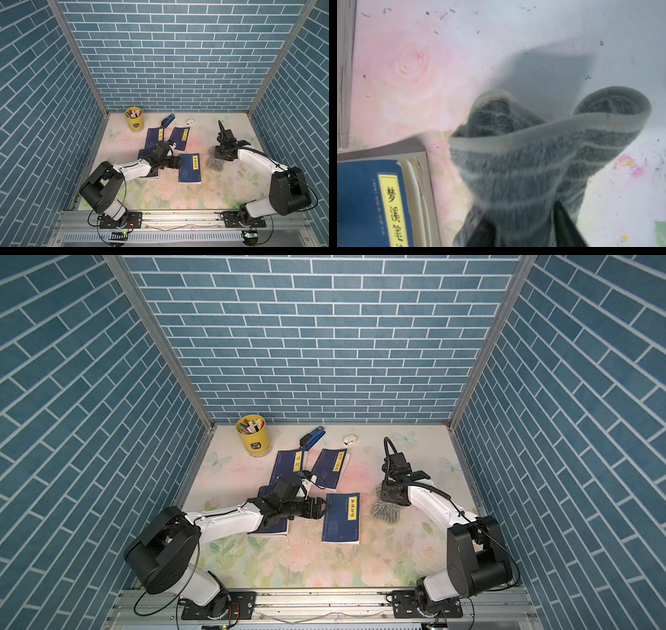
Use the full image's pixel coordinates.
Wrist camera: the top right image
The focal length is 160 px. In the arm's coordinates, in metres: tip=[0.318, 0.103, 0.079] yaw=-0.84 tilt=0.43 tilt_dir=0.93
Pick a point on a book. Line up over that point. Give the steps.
Book: at (360, 203)
Going straight down, the gripper lands at: (525, 166)
Gap right in the picture ~ -0.167 m
Gap up in the picture ~ -0.037 m
Picture right, in the arm's axes = (cos(yaw), sin(yaw)) = (cos(-0.84), sin(-0.84)) = (0.667, -0.745)
Picture up, in the arm's axes = (-sin(yaw), cos(yaw)) = (0.745, 0.667)
Move = gap right * picture right + gap up * picture up = -0.167 * (0.667, -0.745) + (-0.037) * (0.745, 0.667) = (-0.139, 0.100) m
Goal = tip + move = (0.318, 0.103) + (-0.139, 0.100) = (0.179, 0.203) m
Length of the move = sqrt((-0.139)**2 + 0.100**2) = 0.171 m
Already lined up (within 0.02 m)? 0.171 >= 0.02, so no
